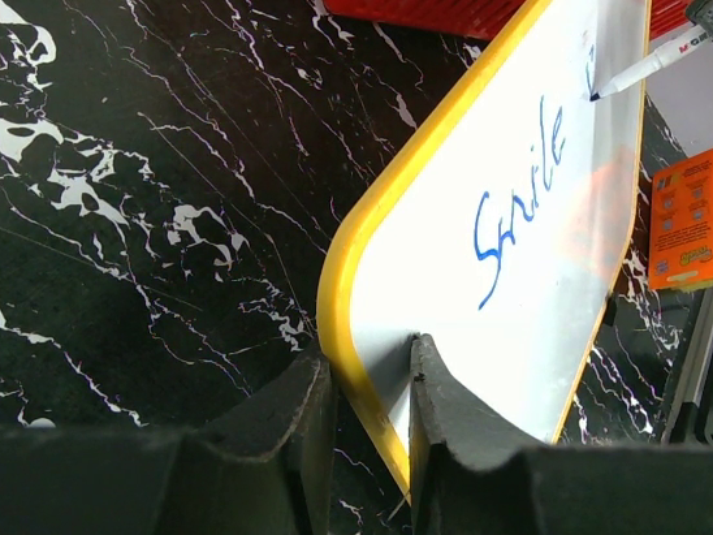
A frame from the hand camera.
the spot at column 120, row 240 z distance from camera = 10.0in
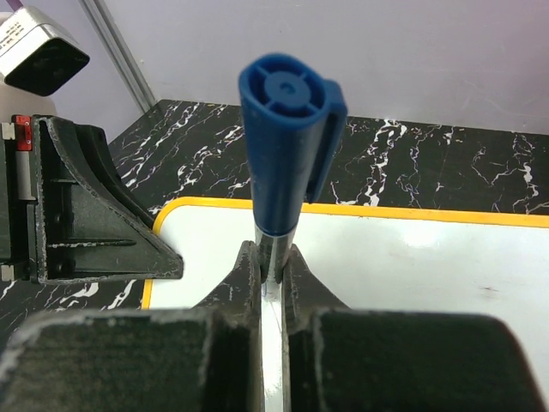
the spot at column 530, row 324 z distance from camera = 5.9in
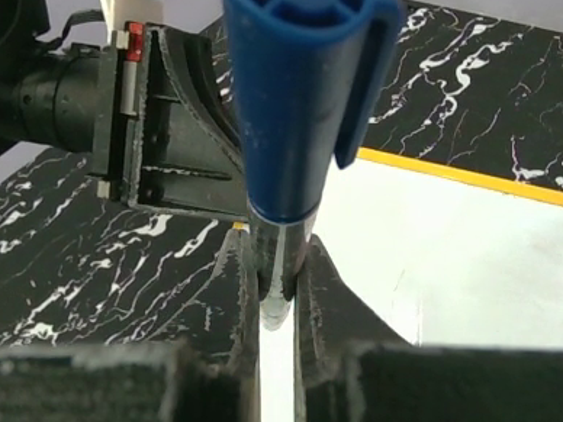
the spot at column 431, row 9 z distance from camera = 25.9in
